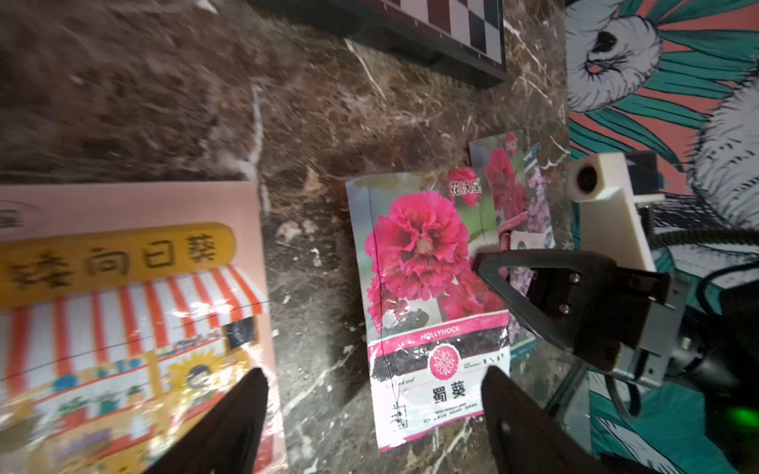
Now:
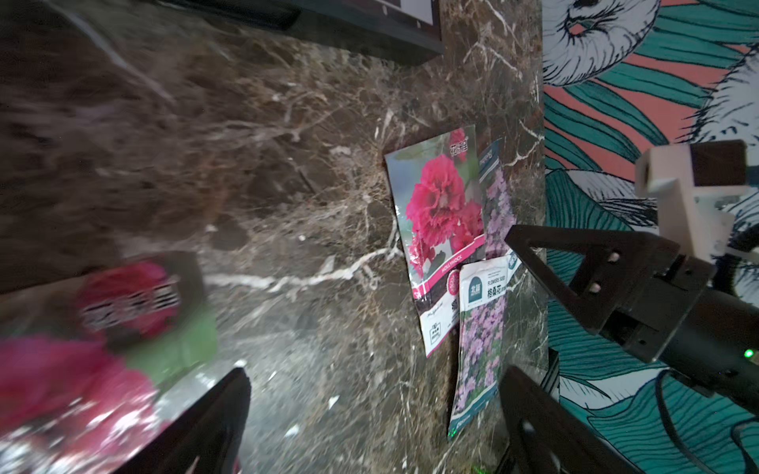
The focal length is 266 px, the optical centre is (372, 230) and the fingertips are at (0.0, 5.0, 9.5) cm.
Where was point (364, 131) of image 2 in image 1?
[457, 126]
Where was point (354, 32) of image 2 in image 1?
[458, 67]
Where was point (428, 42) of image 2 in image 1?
[500, 74]
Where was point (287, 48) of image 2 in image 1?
[426, 75]
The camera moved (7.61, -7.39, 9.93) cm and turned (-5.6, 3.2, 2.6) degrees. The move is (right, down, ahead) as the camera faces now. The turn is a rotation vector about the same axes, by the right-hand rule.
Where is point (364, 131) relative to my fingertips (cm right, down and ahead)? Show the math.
Same point in image 1: (457, 126)
Lens distortion: small
Corrected for the turn = (457, 126) rotated by (5.6, -3.2, -2.6) degrees = (439, 93)
Parallax in x = 439 − 364 = 75 px
Pixels from centre = 439 − 372 = 67 px
Depth = (focal length × move right − pixels from centre × move ahead) ÷ parallax = (266 × 7.61 − 67 × 9.93) ÷ 75 = (2024.26 − 665.31) ÷ 75 = 1358.95 ÷ 75 = 18.1 cm
Right of the camera ≈ -0.6 cm
Down from the camera ≈ -6.3 cm
Offset = (right, down, depth) − fingertips = (-0.6, -6.3, 18.1) − (0.0, 5.0, 9.5) = (-0.6, -11.3, 8.6) cm
Is that point where the fingertips would close? no
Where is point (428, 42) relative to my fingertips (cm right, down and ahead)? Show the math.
Same point in image 1: (500, 74)
Lens distortion: small
Corrected for the turn = (500, 74) rotated by (5.6, -3.2, -2.6) degrees = (482, 36)
Parallax in x = 482 − 428 = 54 px
Pixels from centre = 482 − 372 = 110 px
Depth = (focal length × move right − pixels from centre × move ahead) ÷ parallax = (266 × 7.61 − 110 × 9.93) ÷ 54 = (2024.26 − 1092.3) ÷ 54 = 931.96 ÷ 54 = 17.3 cm
Right of the camera ≈ 3.6 cm
Down from the camera ≈ -11.5 cm
Offset = (right, down, depth) − fingertips = (3.6, -11.5, 17.3) − (0.0, 5.0, 9.5) = (3.6, -16.5, 7.8) cm
Is that point where the fingertips would close? no
